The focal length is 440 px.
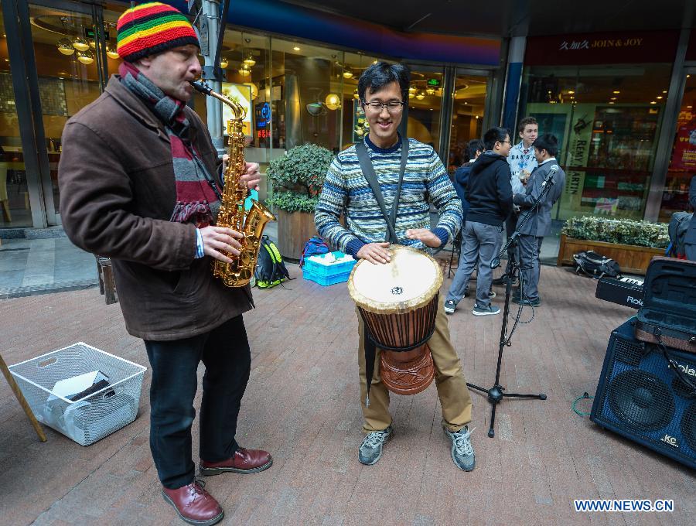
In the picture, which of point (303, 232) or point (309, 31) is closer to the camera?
point (303, 232)

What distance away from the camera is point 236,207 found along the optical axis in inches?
84.4

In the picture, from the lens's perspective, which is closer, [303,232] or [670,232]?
[670,232]

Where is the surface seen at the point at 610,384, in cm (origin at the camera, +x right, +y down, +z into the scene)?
(174, 80, 288)

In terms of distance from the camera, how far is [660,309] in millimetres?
2701

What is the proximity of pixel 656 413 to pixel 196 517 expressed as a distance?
107 inches

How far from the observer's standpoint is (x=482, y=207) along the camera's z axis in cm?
503

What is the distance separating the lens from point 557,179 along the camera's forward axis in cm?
519

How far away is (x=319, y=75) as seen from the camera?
35.9 ft

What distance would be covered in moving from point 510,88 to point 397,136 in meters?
10.3

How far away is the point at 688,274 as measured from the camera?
2576 mm

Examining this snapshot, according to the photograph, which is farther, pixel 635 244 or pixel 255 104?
pixel 255 104

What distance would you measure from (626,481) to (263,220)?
2.60 m

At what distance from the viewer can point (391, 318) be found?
7.14 ft

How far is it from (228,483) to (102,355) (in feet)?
5.14

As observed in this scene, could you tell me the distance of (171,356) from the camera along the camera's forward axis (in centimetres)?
201

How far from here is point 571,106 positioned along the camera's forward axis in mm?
11242

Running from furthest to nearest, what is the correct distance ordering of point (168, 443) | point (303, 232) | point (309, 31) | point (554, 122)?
point (554, 122) → point (309, 31) → point (303, 232) → point (168, 443)

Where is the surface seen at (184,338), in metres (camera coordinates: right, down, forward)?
(-0.75, 0.34, 1.99)

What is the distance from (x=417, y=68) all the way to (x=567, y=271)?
703 cm

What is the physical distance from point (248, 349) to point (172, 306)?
25.5 inches

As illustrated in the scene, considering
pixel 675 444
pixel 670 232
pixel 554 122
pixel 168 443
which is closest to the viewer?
pixel 168 443

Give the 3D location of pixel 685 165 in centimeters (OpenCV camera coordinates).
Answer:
(805, -233, 1038)
